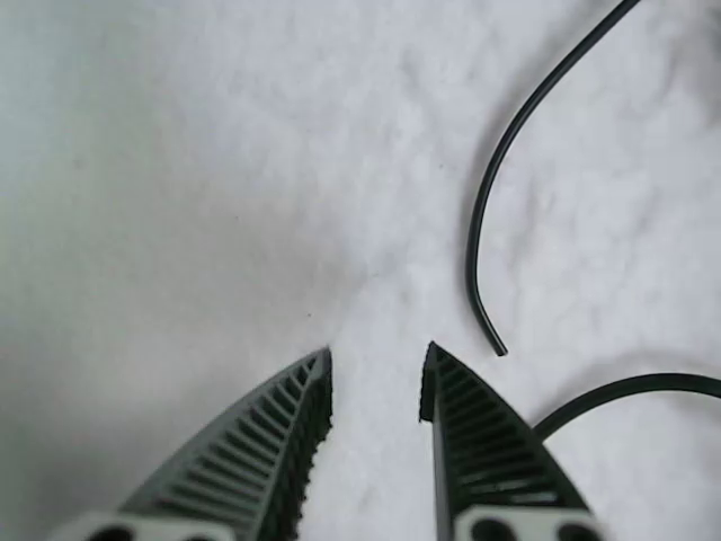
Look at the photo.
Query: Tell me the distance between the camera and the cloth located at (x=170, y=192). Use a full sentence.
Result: The cloth located at (x=170, y=192) lies at roughly 16.4 cm from the camera.
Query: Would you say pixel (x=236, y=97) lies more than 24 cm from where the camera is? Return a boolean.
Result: False
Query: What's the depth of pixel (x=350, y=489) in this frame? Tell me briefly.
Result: Pixel (x=350, y=489) lies at roughly 16.3 cm from the camera.
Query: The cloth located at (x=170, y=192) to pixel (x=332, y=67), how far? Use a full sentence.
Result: Going straight from the cloth located at (x=170, y=192) to pixel (x=332, y=67) covers 6.5 cm.
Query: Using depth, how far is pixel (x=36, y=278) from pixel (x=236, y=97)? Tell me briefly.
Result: From pixel (x=36, y=278) to pixel (x=236, y=97) it is 9.0 cm.
